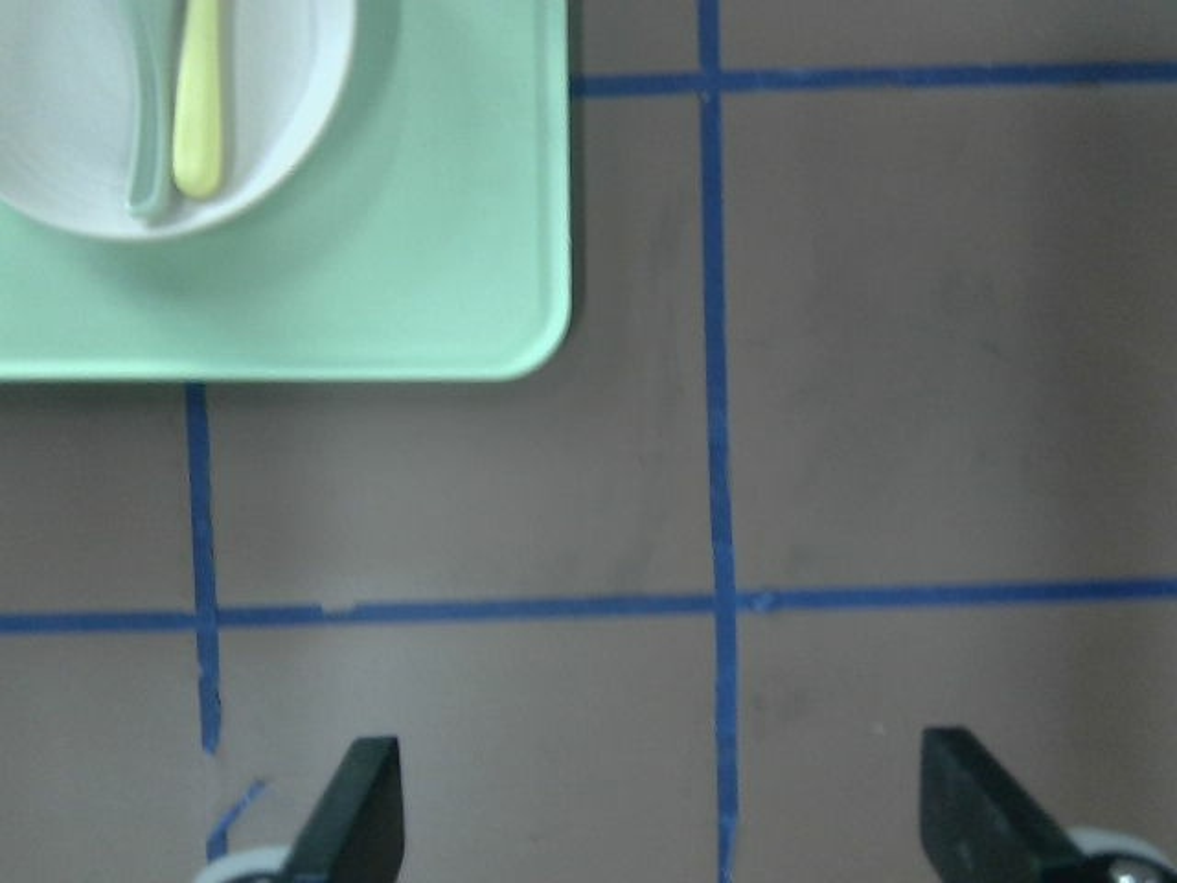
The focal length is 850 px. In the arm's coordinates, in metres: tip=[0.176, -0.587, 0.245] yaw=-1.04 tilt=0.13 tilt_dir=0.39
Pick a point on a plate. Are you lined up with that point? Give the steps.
Plate: pixel (67, 63)
Going straight down, the gripper lands at: (615, 577)
Gap right in the picture ≈ -0.242 m
Gap up in the picture ≈ 0.241 m
Picture right, in the arm's axes = (cos(yaw), sin(yaw)) = (cos(-1.04), sin(-1.04)) = (0.506, -0.862)
Picture up, in the arm's axes = (-sin(yaw), cos(yaw)) = (0.862, 0.506)
Move = gap right × picture right + gap up × picture up = -0.242 × (0.506, -0.862) + 0.241 × (0.862, 0.506) = (0.085, 0.331) m
Goal = tip + move = (0.176, -0.587) + (0.085, 0.331) = (0.261, -0.256) m
Distance to move = √(0.085² + 0.331²) = 0.342 m
Lined up (within 0.02 m)? 0.342 ≥ 0.02, so no
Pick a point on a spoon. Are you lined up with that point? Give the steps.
Spoon: pixel (197, 142)
Going straight down, the gripper lands at: (615, 577)
Gap right in the picture ≈ -0.180 m
Gap up in the picture ≈ 0.201 m
Picture right, in the arm's axes = (cos(yaw), sin(yaw)) = (cos(-1.04), sin(-1.04)) = (0.506, -0.862)
Picture up, in the arm's axes = (-sin(yaw), cos(yaw)) = (0.862, 0.506)
Move = gap right × picture right + gap up × picture up = -0.180 × (0.506, -0.862) + 0.201 × (0.862, 0.506) = (0.082, 0.257) m
Goal = tip + move = (0.176, -0.587) + (0.082, 0.257) = (0.258, -0.330) m
Distance to move = √(0.082² + 0.257²) = 0.270 m
Lined up (within 0.02 m)? 0.270 ≥ 0.02, so no
